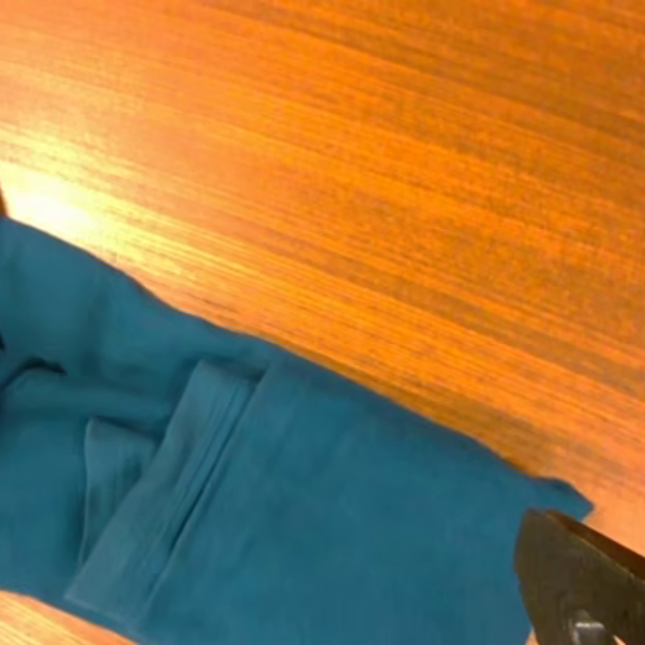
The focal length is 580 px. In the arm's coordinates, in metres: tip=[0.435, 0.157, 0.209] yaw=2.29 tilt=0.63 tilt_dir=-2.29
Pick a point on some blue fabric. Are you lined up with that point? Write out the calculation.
Blue fabric: at (210, 498)
Where the gripper would land if lowered straight down: (291, 469)
Error right in the picture ≈ -0.039 m
Error up in the picture ≈ -0.014 m
Picture right, in the arm's axes = (cos(yaw), sin(yaw)) = (cos(2.29), sin(2.29)) = (-0.659, 0.752)
Picture up, in the arm's axes = (-sin(yaw), cos(yaw)) = (-0.752, -0.659)
Move = error right × picture right + error up × picture up = -0.039 × (-0.659, 0.752) + (-0.014) × (-0.752, -0.659) = (0.036, -0.020) m
Goal = tip + move = (0.435, 0.157) + (0.036, -0.020) = (0.471, 0.137) m
Length of the move = √(0.036² + (-0.020)²) = 0.041 m
Lined up (within 0.02 m)? 0.041 ≥ 0.02, so no
